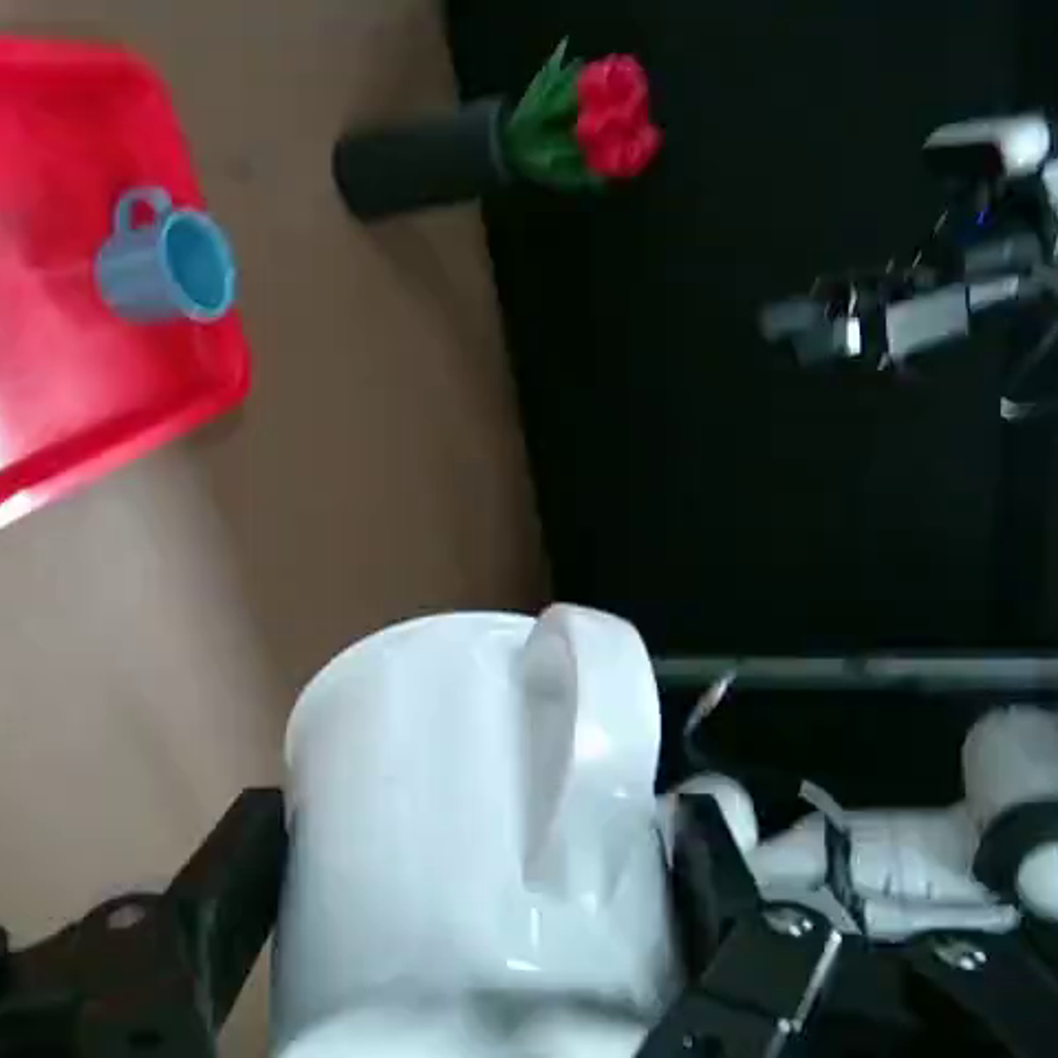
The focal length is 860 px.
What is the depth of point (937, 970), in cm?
9.3
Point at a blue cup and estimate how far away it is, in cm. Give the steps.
Location: (164, 270)
Edges: (98, 255), (232, 255)
Size in the image = 232 - 98 = 134 px
Physical size ≈ 9.3 cm
Distance = focal length × physical size / size in the image = 860 × 9.3 / 134 = 59.7 cm
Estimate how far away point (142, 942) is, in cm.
9.7
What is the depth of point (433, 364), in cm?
113.7
